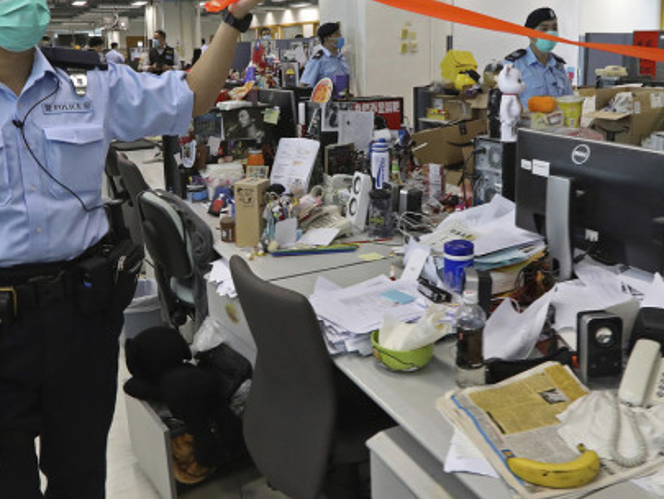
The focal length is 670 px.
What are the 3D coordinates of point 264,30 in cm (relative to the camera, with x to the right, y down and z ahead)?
(-192, -629, 1884)

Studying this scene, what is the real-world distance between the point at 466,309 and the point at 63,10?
25.4 m

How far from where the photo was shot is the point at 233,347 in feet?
8.48

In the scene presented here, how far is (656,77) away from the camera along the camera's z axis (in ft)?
20.8

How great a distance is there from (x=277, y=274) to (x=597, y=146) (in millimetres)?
1132

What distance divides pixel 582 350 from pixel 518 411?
0.78ft

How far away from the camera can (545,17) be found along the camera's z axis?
171 inches

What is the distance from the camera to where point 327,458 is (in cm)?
178

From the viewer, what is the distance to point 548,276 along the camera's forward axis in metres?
1.99

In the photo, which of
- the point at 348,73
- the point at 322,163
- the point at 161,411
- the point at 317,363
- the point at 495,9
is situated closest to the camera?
the point at 317,363

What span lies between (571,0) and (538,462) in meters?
11.2

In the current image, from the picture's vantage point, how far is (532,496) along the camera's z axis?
3.82 feet

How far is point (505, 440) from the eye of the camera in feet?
4.24

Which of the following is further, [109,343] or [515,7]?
[515,7]

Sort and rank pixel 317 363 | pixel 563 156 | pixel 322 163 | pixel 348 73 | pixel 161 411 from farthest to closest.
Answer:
pixel 348 73 > pixel 322 163 > pixel 161 411 > pixel 563 156 > pixel 317 363

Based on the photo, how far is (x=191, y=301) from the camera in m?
2.95

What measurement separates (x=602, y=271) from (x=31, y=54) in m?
1.71

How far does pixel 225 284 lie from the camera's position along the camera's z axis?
241cm

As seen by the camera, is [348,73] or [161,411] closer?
[161,411]

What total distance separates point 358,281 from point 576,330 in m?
0.80

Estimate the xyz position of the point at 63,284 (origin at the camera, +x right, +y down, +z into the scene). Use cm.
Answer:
(-62, 8, 162)

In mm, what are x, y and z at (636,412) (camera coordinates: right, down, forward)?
(617, 328, 1334)
